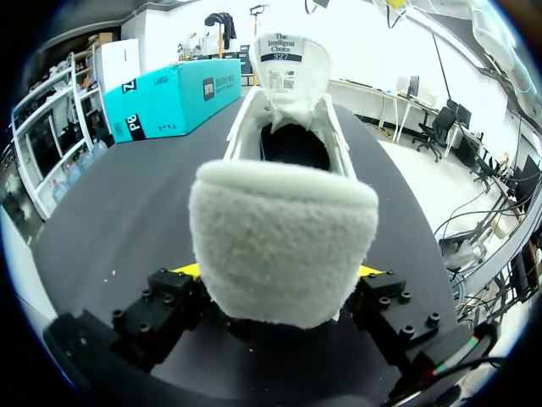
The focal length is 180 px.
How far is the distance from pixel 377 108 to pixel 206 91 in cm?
331.8

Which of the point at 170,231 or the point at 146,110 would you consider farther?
the point at 146,110

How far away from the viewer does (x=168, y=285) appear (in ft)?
0.199

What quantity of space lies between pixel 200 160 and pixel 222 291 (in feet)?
0.764

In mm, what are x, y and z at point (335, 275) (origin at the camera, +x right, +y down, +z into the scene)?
(19, 24, 50)

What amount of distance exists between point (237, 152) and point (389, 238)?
0.163m

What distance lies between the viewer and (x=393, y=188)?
0.704ft

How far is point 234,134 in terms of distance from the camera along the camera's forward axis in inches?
4.15

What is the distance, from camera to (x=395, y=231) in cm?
16.0

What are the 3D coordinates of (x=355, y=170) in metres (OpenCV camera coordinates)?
(0.116, -0.041, 0.239)

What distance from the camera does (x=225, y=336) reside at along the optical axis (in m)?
0.092

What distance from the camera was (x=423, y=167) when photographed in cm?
176.7

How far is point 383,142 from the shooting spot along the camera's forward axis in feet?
7.070

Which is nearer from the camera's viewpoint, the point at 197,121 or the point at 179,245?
the point at 179,245

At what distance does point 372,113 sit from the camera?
2664 mm

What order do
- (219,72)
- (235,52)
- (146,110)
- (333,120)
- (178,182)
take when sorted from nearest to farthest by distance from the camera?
(333,120) → (178,182) → (146,110) → (219,72) → (235,52)

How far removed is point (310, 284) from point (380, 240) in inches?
5.49
